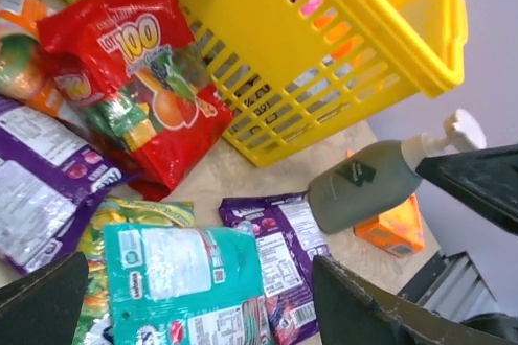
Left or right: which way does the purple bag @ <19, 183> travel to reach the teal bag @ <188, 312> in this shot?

right

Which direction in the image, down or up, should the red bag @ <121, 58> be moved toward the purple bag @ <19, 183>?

down

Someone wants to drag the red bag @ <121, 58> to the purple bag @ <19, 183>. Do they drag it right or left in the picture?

left

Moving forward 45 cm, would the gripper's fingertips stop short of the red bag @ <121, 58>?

no

